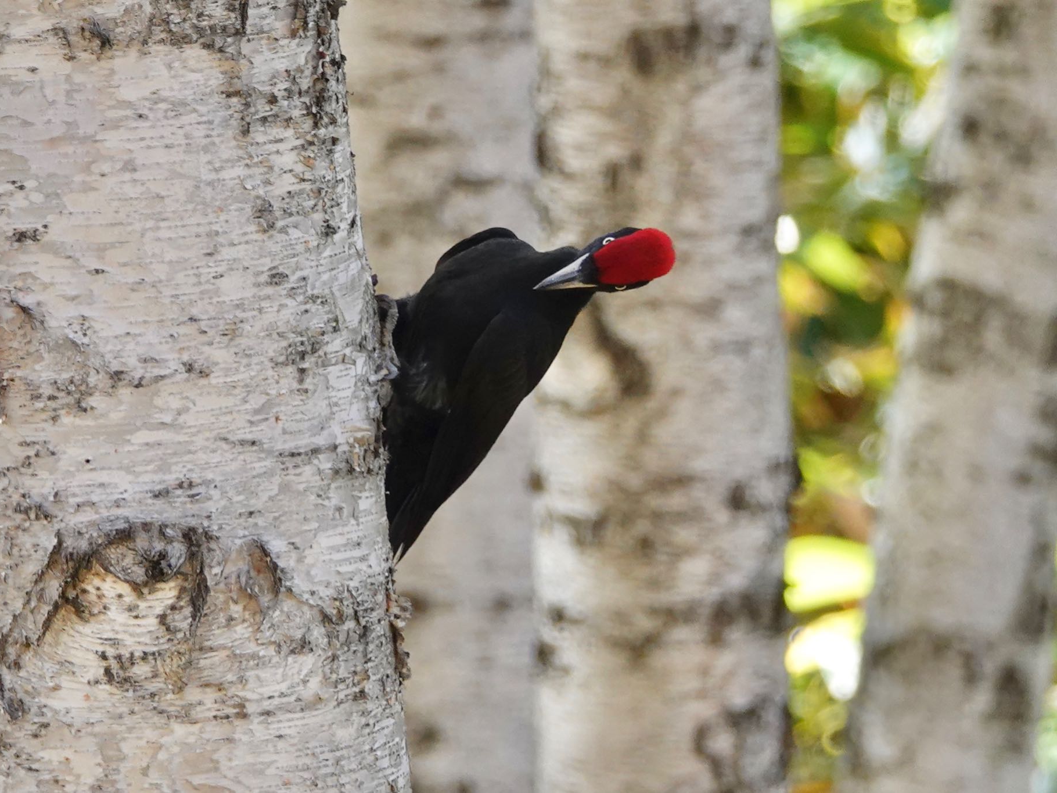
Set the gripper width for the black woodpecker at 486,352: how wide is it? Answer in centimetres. 10.3
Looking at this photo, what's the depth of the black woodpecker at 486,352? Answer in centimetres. 119.1
